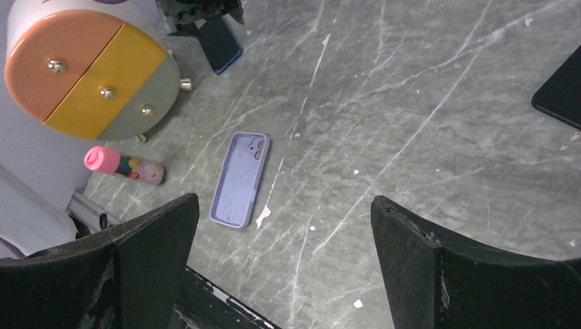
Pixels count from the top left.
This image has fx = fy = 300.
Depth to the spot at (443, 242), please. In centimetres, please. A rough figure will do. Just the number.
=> 8
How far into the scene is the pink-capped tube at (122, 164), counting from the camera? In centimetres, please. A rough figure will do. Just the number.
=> 50
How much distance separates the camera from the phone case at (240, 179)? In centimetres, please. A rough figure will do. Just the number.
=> 48
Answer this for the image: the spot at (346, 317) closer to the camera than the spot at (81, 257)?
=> No.
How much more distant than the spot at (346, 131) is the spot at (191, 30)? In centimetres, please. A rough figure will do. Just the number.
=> 8
